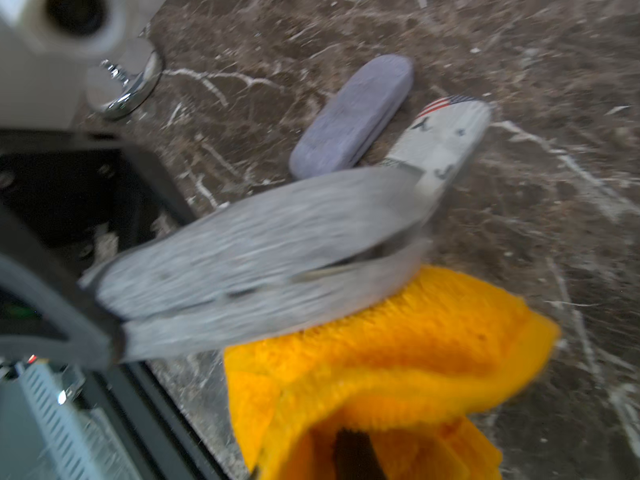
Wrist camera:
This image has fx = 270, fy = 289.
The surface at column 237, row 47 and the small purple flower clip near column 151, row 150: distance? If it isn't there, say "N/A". N/A
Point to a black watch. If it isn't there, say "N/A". N/A
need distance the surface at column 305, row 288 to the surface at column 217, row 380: roughly 25.2 cm
